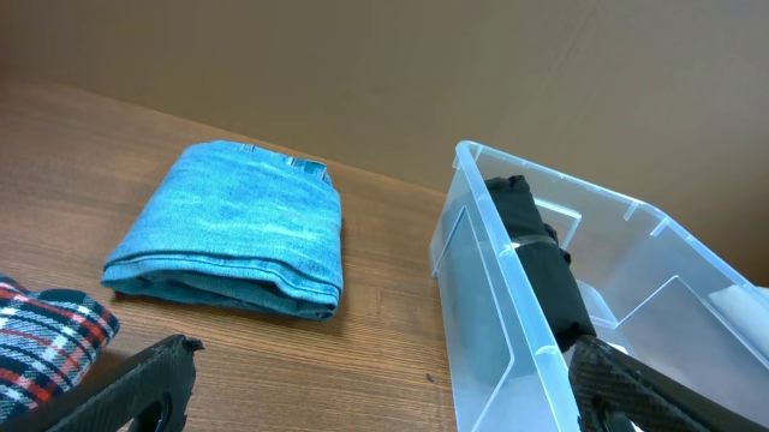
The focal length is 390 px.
Operator: If I'm looking through this camera, how far away is the container at (490,324)? Tell me briefly.
Robot: About 254 mm from the camera.
Operator: L/R offset to the container at (490,324) from the tips? Answer in a sentence.
Robot: It's 69 mm right.
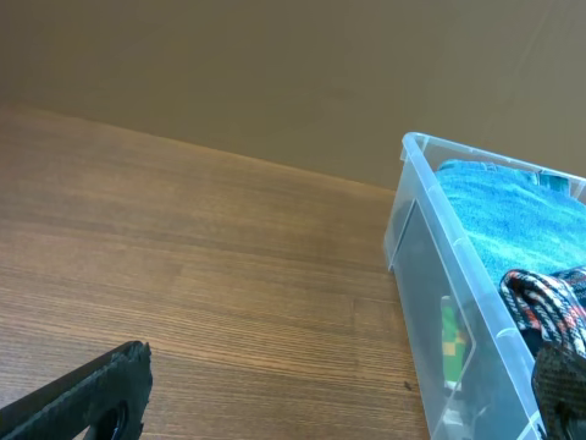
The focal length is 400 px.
Operator: If I'm looking through this camera, how far away is the container at (420,249)? Tell me briefly.
Robot: About 359 mm from the camera.
Operator: L/R offset to the container at (420,249) from the tips? Answer in a sentence.
Robot: It's 68 mm right.
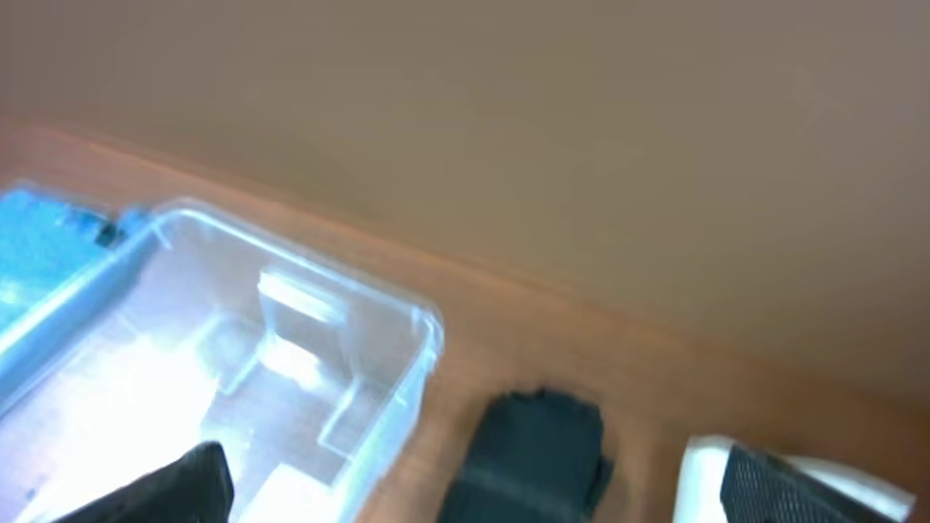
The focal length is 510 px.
Operator: If I'm looking through this camera, how far away is the folded black cloth at (526,473)? Tell me briefly.
Robot: About 417 mm from the camera.
Operator: L/R offset to the folded black cloth at (526,473) from the tips? Answer in a sentence.
Robot: It's 28 mm right.
